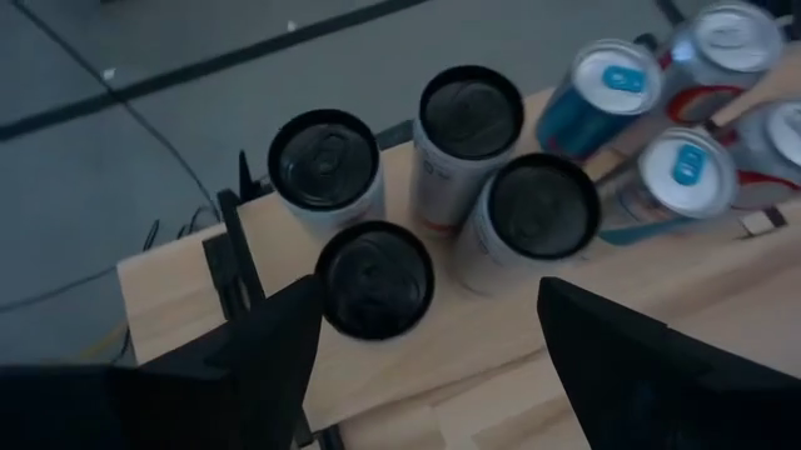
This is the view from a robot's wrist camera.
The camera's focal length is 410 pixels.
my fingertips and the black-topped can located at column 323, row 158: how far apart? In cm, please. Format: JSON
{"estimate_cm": 11.4}
